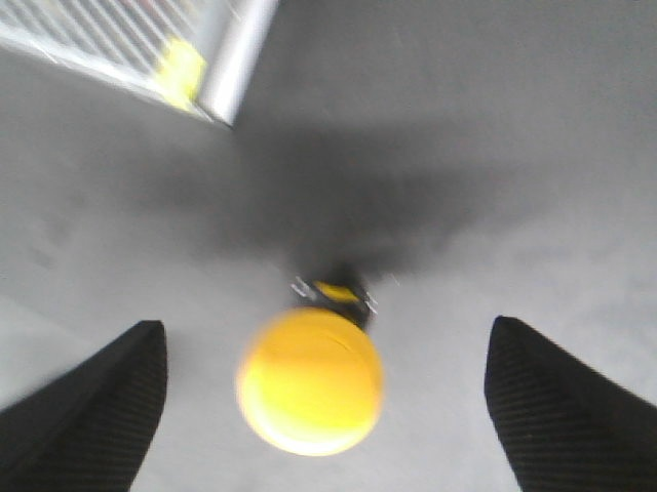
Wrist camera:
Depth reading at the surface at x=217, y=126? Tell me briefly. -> The depth is 21.4 cm.
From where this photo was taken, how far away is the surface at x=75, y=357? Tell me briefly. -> Somewhere near 21.8 cm.
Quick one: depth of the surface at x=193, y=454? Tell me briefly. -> I'd say 21.5 cm.
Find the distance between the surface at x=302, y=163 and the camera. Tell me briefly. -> About 21.2 cm.
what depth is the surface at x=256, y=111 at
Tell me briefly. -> Approximately 21.3 cm.
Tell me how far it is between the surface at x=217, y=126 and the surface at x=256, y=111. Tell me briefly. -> Estimated: 1.8 cm.
